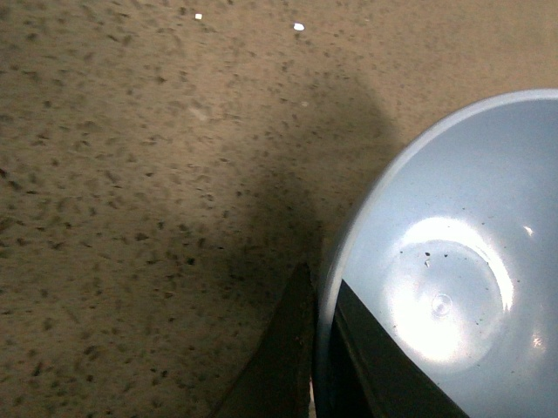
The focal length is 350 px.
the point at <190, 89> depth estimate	3.9 inches
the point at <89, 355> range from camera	3.3 inches
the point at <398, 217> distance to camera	4.8 inches
